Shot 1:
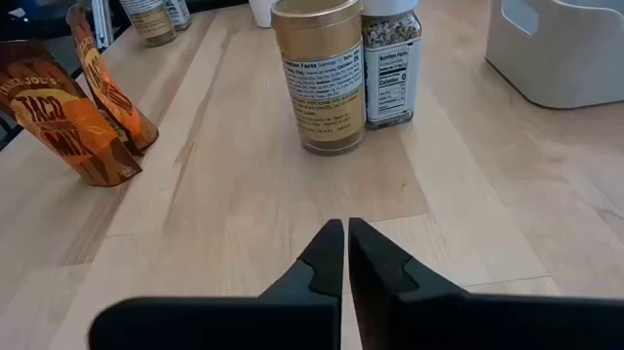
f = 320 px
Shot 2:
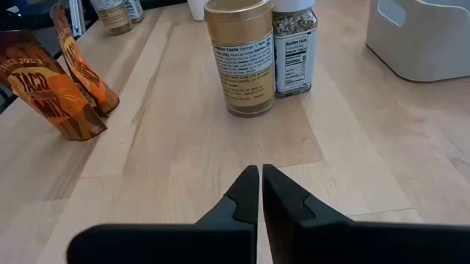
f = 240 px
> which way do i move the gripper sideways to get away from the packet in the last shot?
right
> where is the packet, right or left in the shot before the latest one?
left
